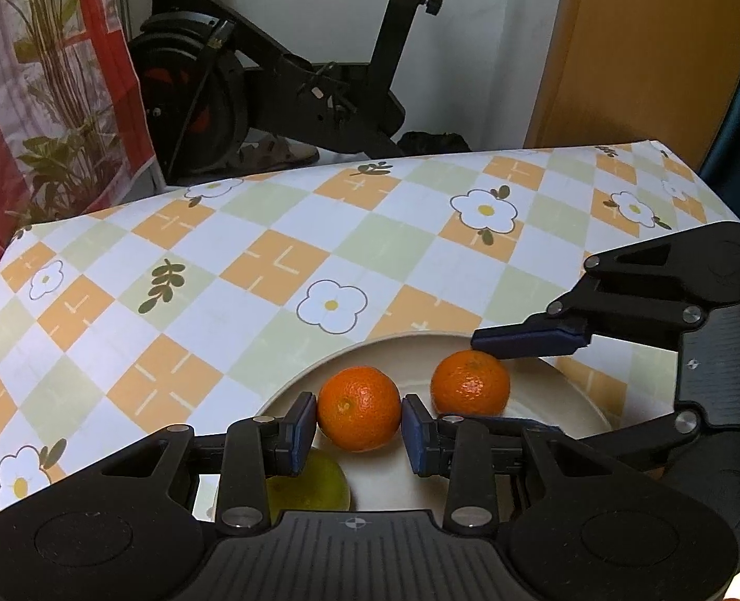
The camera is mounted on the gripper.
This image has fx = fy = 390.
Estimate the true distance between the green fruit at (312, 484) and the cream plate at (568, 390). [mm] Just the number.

133

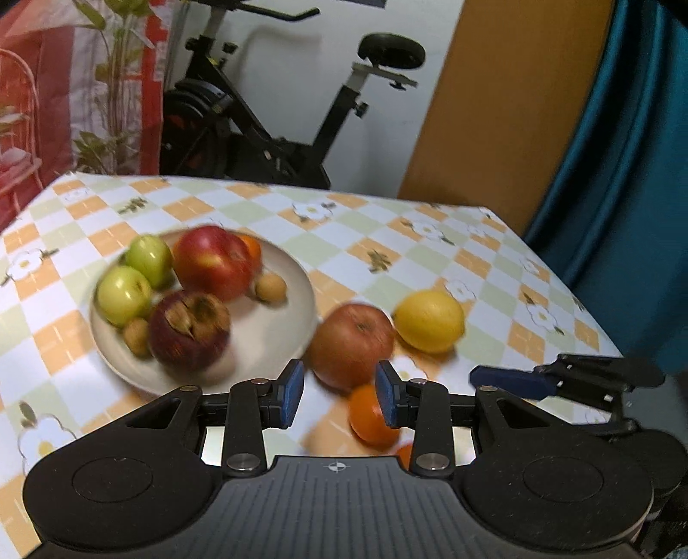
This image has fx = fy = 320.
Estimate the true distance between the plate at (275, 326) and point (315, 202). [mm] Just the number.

260

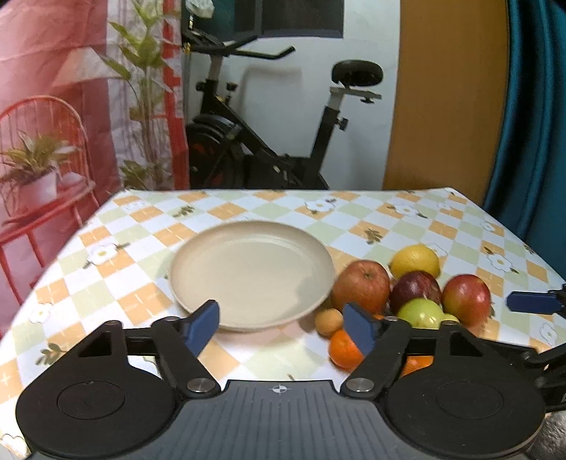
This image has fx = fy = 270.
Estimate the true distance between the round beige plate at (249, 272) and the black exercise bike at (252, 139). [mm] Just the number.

937

